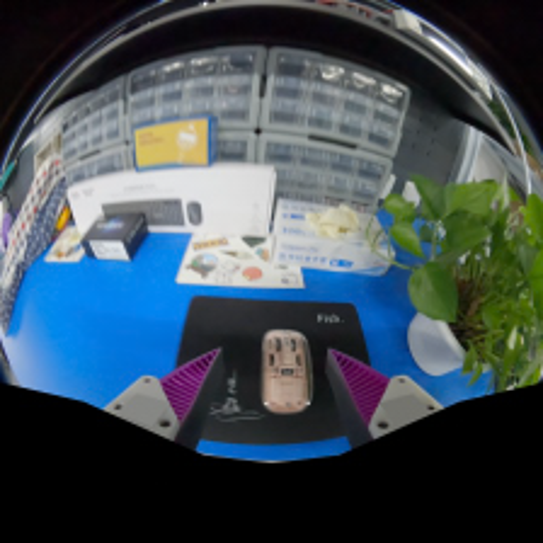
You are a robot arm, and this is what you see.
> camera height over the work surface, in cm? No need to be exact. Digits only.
26
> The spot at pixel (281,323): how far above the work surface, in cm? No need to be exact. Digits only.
0
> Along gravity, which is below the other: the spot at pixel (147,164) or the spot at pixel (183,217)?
spot at pixel (183,217)
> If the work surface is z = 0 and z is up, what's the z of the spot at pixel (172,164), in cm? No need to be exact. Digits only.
15
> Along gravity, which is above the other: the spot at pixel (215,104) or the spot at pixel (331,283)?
spot at pixel (215,104)
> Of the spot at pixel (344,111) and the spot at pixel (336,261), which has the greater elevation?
spot at pixel (344,111)
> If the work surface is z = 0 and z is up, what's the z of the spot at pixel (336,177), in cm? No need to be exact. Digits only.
12
